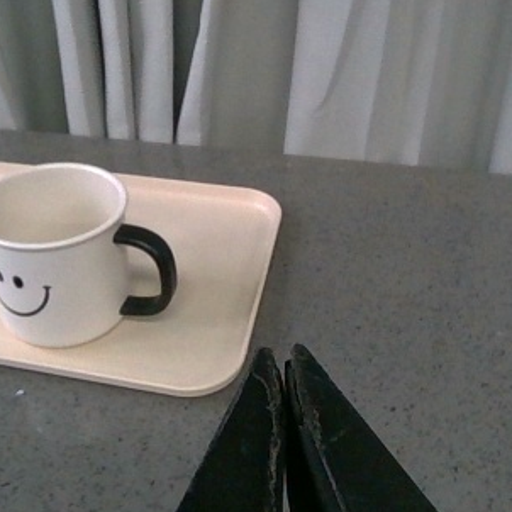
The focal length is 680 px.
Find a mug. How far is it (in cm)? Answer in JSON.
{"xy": [48, 224], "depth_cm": 46.3}
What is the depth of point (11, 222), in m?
0.448
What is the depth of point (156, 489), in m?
0.349
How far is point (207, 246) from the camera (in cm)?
52.7
